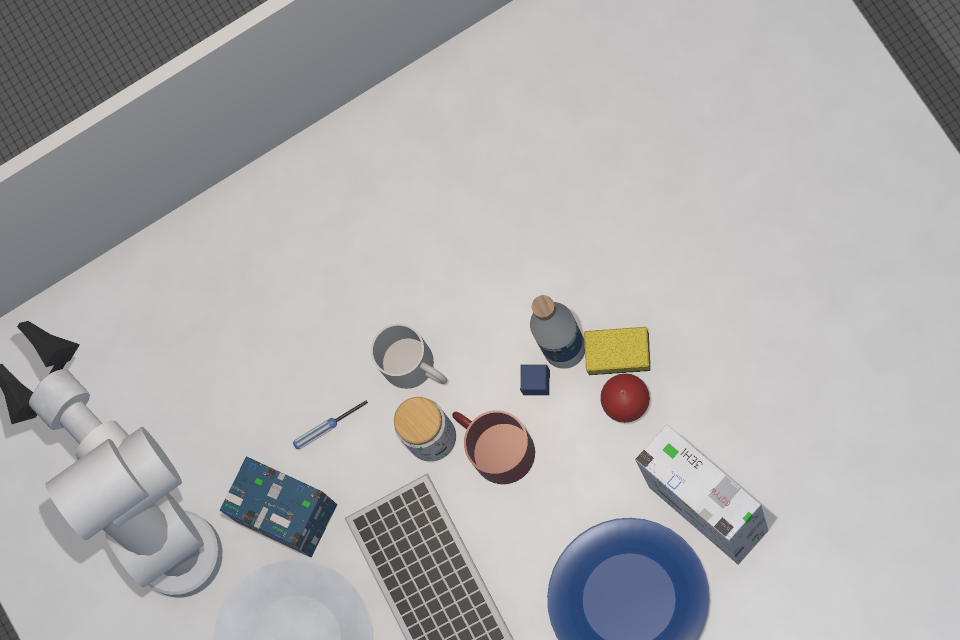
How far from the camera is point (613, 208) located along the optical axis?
12.143 feet

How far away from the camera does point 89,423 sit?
3.413 meters

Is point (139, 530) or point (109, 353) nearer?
point (139, 530)

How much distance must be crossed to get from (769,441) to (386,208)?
2.104ft

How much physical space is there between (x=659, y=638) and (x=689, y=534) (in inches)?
5.81

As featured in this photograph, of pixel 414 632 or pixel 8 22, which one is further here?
pixel 8 22

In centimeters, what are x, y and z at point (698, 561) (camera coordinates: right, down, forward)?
(29.4, 32.5, 354.3)

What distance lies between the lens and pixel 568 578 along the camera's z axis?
3.570 metres

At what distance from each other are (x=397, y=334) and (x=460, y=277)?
0.126 meters

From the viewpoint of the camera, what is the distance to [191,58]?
3428 millimetres

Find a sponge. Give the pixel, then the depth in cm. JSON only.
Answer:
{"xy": [617, 351], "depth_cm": 361.8}

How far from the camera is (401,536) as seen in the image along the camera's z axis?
11.858 feet

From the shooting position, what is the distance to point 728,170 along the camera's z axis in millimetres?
3689

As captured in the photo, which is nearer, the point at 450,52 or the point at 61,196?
the point at 61,196

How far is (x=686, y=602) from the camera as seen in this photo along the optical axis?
353.9cm

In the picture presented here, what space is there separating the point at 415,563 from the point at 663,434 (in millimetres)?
422

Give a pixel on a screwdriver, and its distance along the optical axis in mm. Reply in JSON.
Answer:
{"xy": [322, 428], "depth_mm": 3672}

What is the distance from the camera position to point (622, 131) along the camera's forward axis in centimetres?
372.7

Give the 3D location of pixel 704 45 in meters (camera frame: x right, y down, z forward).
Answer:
(0.319, -0.390, 3.740)
